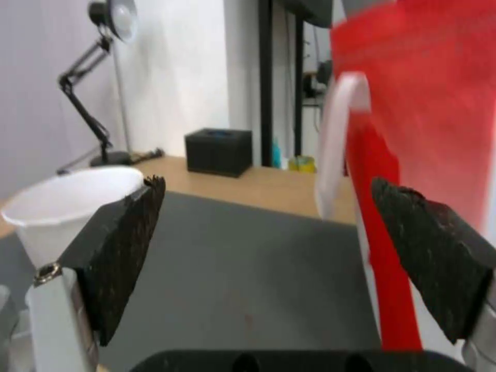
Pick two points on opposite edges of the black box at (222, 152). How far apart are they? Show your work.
Actual size ~ 22.6 cm
Endpoints: (186, 151), (252, 154)
Size in the image = sqrt((252 - 186)**2 + (154 - 151)**2) = 66 px
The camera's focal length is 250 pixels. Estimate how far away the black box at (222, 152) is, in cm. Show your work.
Depth = focal length * actual size / size in the image = 250 * 22.6 / 66 = 85.6 cm
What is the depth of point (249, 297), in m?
0.398
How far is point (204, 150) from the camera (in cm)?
83.3
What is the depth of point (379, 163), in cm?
22.0
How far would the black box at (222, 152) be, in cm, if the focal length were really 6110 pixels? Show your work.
Depth = focal length * actual size / size in the image = 6110 * 22.6 / 66 = 2092.2 cm
